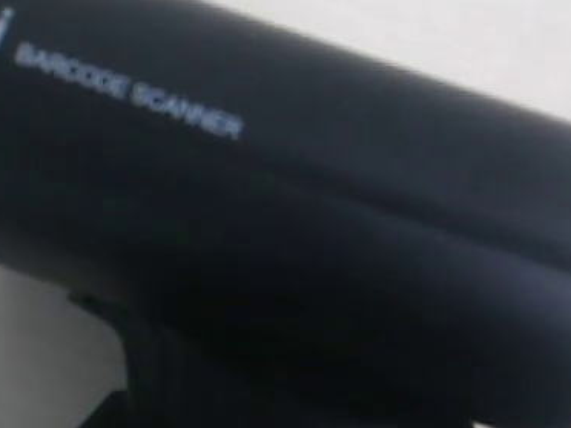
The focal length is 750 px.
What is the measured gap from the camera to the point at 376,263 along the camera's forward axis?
86 millimetres

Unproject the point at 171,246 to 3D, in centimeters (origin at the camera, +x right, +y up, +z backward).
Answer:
(-1.3, -0.4, -8.7)

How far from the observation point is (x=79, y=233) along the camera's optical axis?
0.292 feet

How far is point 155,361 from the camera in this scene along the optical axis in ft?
0.340

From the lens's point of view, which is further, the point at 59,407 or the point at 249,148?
the point at 59,407

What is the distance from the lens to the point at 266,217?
0.280 ft

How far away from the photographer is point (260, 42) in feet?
0.302

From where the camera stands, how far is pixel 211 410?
0.323 feet

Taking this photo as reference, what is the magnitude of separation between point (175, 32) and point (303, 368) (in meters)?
0.045

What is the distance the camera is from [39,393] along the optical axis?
0.143 m

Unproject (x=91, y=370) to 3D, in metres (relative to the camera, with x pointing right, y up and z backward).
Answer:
(-0.037, -0.030, -0.144)

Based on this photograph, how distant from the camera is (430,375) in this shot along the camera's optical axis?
91mm

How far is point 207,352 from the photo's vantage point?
9.9cm

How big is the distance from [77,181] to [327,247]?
0.030m

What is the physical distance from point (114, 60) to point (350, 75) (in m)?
0.028

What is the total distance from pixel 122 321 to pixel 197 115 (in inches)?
1.55

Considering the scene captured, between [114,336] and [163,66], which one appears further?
[114,336]

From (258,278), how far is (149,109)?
0.075ft

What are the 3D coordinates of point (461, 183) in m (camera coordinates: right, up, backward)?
(0.020, 0.003, -0.087)

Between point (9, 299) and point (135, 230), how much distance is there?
0.228ft

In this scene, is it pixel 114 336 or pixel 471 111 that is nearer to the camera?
pixel 471 111
